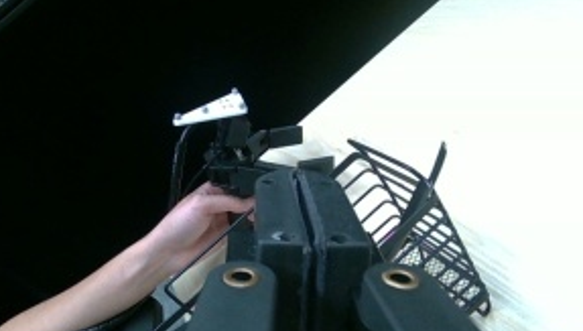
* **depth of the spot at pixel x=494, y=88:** 0.481 m
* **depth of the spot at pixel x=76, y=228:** 1.173 m
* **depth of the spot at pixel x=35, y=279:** 1.174 m
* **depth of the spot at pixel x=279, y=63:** 1.251 m
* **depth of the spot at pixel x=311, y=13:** 1.237 m
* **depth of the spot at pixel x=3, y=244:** 1.096 m
